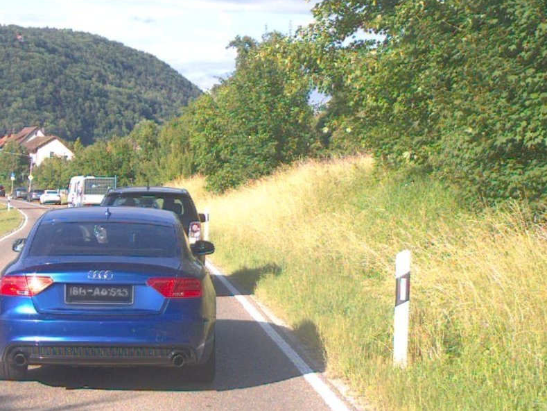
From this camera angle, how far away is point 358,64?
2349cm

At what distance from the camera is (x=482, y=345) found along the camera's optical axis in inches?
377

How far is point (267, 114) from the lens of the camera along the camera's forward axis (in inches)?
2201

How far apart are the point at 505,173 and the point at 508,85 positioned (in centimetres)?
192

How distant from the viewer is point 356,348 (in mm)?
10587

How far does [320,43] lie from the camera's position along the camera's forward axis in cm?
2675

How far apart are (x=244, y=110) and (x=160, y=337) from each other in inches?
1909

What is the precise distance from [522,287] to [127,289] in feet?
14.4

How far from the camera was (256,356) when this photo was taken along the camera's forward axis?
10.8 meters

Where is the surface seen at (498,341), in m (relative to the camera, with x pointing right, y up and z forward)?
(1.91, -1.11, 9.74)

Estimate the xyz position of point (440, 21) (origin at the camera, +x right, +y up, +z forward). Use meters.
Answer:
(3.45, 3.64, 23.46)

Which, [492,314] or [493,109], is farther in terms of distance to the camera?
[493,109]

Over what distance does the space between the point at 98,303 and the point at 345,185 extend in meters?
28.3

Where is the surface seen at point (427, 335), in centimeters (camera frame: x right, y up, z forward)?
(138, -112, 1023)

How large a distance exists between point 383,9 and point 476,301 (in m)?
15.2

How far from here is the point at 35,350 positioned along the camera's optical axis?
8.22m

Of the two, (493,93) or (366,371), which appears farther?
(493,93)

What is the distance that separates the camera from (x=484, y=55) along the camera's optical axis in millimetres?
20082

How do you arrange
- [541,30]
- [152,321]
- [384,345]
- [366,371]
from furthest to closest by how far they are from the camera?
1. [541,30]
2. [384,345]
3. [366,371]
4. [152,321]

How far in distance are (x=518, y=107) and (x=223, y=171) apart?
41.0m

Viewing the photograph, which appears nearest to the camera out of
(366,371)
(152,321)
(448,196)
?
(152,321)

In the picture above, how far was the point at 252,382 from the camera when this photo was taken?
921cm

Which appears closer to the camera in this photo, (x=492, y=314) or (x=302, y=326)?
(x=492, y=314)
